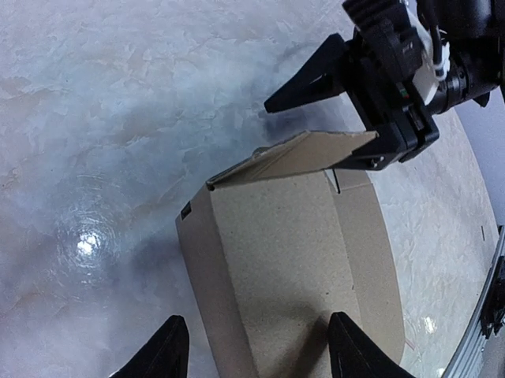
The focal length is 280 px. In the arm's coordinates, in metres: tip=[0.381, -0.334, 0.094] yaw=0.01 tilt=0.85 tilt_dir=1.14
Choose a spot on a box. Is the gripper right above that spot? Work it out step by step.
Box: at (285, 242)
Spot straight below the gripper: (256, 327)
Error right in the image ≈ 0.005 m
Error up in the image ≈ 0.032 m
Image right, in the arm's axes = (cos(yaw), sin(yaw)) = (cos(0.01), sin(0.01)) = (1.000, 0.010)
Image up, in the arm's axes = (-sin(yaw), cos(yaw)) = (-0.010, 1.000)
Move = error right × image right + error up × image up = 0.005 × (1.000, 0.010) + 0.032 × (-0.010, 1.000) = (0.005, 0.032) m
Target = tip + move = (0.381, -0.334) + (0.005, 0.032) = (0.386, -0.302) m
Length of the move = √(0.005² + 0.032²) = 0.032 m
Lined up (within 0.02 m)? 0.032 ≥ 0.02, so no
